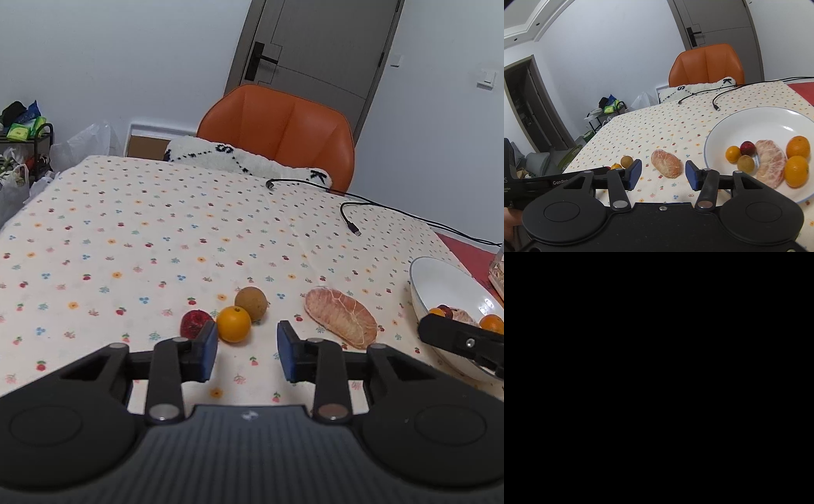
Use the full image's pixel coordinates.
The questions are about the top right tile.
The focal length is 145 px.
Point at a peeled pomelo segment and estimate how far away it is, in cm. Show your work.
Location: (665, 163)
Edges: (659, 171), (674, 155)
Span in the image = sqrt((674 - 659)**2 + (171 - 155)**2) = 22 px
Real span ~ 3.8 cm
Distance from the camera = focal length * real span / span in the image = 145 * 3.8 / 22 = 25.0 cm
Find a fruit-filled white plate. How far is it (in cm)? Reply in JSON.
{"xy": [756, 120], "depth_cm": 23.1}
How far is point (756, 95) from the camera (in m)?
0.351
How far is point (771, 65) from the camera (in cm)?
108.6
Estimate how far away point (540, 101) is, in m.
1.997
